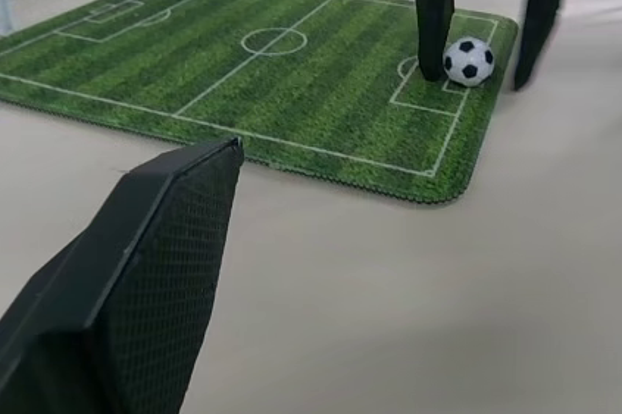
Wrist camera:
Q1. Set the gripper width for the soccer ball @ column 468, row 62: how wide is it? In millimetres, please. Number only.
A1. 24

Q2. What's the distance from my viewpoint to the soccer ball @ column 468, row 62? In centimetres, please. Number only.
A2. 27

